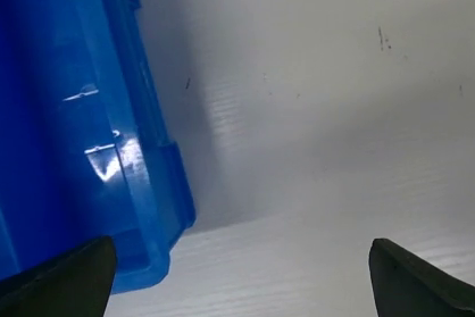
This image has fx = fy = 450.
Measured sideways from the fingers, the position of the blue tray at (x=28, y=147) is 0.13 metres left.
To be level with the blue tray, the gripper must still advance 0.11 metres.
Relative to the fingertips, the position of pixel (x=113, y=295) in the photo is lower.
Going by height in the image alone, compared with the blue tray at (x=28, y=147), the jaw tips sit lower.
